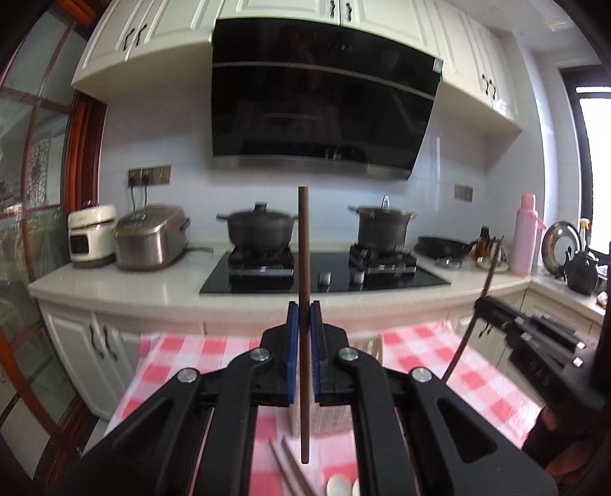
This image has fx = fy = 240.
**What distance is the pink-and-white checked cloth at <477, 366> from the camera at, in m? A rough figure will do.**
0.40 metres

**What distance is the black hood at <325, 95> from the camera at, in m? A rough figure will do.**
0.75 metres

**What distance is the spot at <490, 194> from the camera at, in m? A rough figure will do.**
1.18 metres

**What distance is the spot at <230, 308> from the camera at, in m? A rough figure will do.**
0.52 metres

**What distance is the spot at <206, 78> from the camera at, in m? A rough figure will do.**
0.81 metres

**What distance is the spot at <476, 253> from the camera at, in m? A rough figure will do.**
1.00 metres

